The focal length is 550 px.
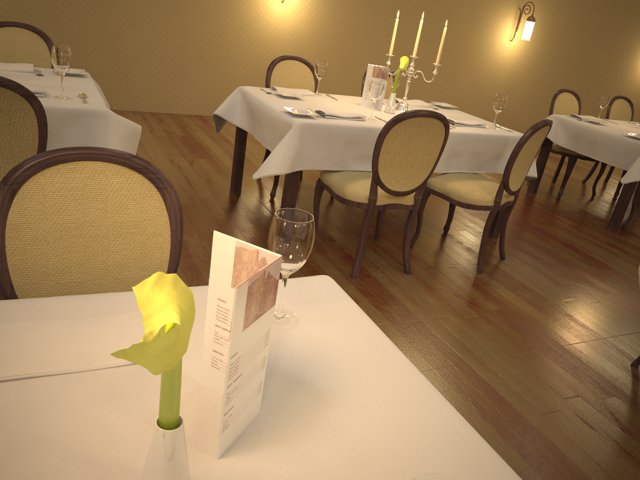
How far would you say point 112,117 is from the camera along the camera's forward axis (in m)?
2.53

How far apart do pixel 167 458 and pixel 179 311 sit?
0.82 feet

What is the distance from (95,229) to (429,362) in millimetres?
1591

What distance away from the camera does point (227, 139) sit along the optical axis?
5.39 m

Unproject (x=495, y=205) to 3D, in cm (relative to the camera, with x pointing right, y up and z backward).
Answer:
(103, 20, -326)

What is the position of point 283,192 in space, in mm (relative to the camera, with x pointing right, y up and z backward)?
(-208, 269, -3156)

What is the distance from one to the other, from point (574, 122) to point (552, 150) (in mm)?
595

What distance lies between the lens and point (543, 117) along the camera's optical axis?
841 cm

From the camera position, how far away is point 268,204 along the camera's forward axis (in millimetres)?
3913

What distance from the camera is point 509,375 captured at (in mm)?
2429

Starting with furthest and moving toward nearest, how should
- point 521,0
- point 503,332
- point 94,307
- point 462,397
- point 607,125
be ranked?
point 521,0 > point 607,125 > point 503,332 > point 462,397 > point 94,307

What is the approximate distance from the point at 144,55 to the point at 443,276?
4.05 meters

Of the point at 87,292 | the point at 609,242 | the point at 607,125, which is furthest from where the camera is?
the point at 607,125

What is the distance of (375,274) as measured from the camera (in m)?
3.15

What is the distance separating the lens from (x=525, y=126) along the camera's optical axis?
8.33m

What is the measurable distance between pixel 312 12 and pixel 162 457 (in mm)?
6231

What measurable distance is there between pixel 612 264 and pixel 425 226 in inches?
52.4

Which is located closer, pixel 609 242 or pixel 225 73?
pixel 609 242

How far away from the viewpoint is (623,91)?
29.3 feet

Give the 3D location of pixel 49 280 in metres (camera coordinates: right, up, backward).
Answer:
(-0.64, -0.10, -1.31)

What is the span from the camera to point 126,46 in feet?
18.2

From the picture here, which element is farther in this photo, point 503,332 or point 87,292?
point 503,332

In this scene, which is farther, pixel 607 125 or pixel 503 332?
pixel 607 125
